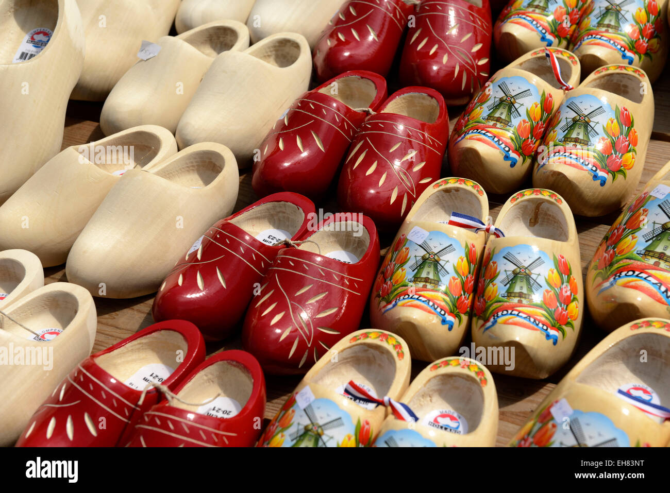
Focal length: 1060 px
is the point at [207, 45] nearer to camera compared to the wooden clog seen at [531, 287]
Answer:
No
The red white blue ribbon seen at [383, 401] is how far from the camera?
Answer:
69.0cm
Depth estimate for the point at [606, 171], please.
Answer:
81.4cm
